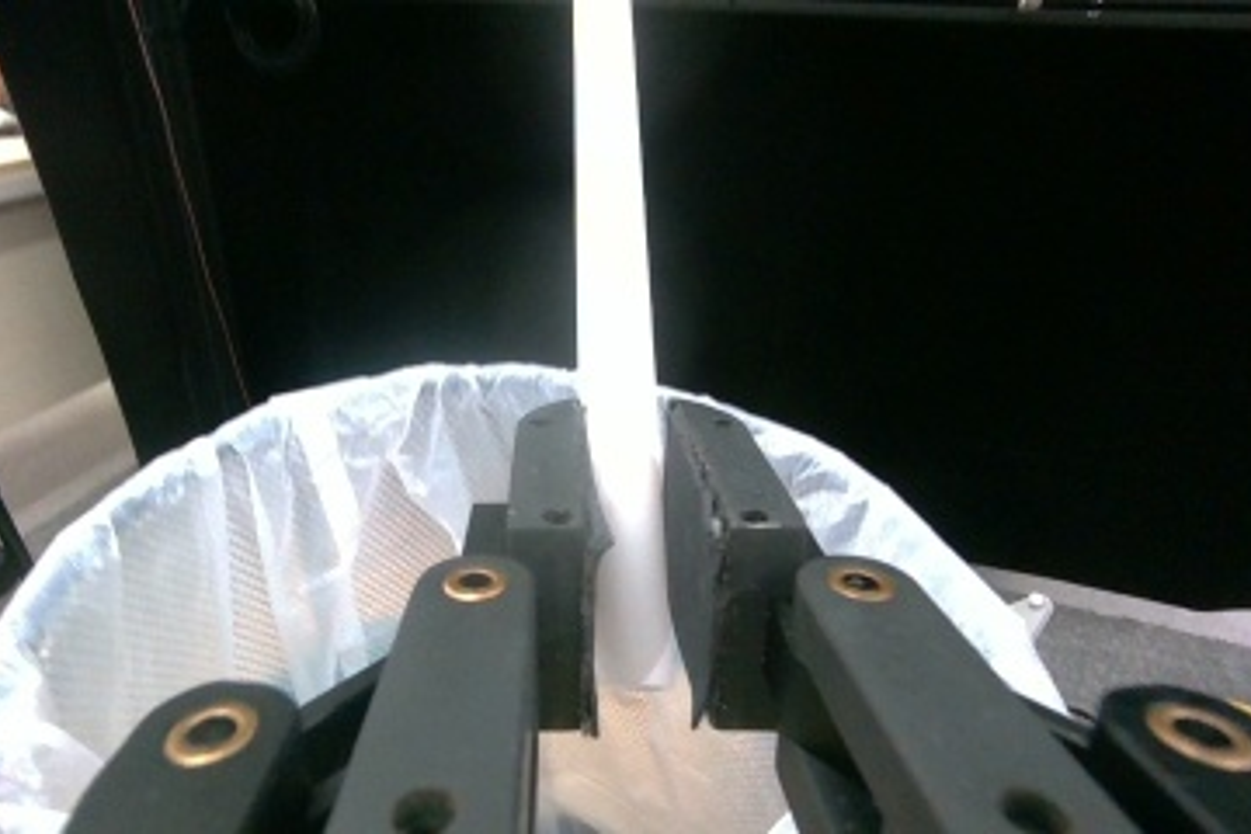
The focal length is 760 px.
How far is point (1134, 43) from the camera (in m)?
0.822
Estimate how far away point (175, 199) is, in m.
1.339
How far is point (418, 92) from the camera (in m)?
1.232
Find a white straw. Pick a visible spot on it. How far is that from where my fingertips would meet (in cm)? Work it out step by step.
Where the fingertips would meet: at (617, 467), depth ≈ 11.4 cm
White straw: at (616, 331), depth ≈ 11.2 cm
Ahead = object depth − fingertip depth = 11.2 − 11.4 = -0.2 cm
Right of the fingertips ≈ 0.0 cm
Down from the fingertips ≈ -2.0 cm
Total distance = √(ahead² + right² + down²) = √((-0.2)² + 0.0² + (-2.0)²) = 2.0 cm
